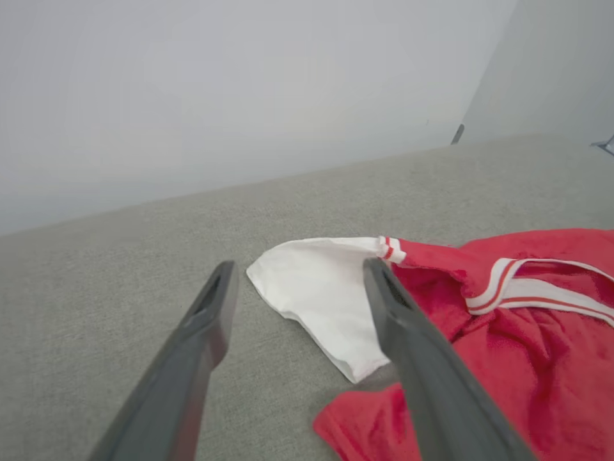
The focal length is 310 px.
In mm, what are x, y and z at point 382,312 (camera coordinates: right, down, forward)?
(20, 22, 84)

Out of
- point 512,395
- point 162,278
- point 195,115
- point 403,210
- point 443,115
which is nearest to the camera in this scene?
point 512,395

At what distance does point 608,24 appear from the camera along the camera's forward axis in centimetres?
68.9

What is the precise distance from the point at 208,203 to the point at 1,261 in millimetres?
199

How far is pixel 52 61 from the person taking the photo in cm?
32.6

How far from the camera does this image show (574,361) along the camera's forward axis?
0.713 feet

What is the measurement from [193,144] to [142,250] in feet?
0.740

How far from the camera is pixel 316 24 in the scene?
415 mm

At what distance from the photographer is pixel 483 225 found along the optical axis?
1.162 ft

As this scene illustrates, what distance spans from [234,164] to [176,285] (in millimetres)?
295

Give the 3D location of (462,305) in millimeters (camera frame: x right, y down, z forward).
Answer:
(122, 59, 250)

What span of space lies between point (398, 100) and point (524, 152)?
22.8cm

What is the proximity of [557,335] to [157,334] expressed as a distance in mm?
299

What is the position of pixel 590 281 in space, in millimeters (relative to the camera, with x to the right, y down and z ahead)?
(245, 44, 269)

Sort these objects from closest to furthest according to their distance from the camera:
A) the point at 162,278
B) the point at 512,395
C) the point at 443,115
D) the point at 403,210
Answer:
the point at 512,395 < the point at 162,278 < the point at 403,210 < the point at 443,115

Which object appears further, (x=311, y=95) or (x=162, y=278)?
(x=311, y=95)

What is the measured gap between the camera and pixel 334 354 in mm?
232

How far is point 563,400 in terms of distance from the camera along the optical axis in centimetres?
20.0

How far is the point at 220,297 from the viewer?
8.8 centimetres

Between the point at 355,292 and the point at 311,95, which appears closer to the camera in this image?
the point at 355,292

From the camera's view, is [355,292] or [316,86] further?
[316,86]

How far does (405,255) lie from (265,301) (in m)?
0.120

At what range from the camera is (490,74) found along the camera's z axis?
617 mm
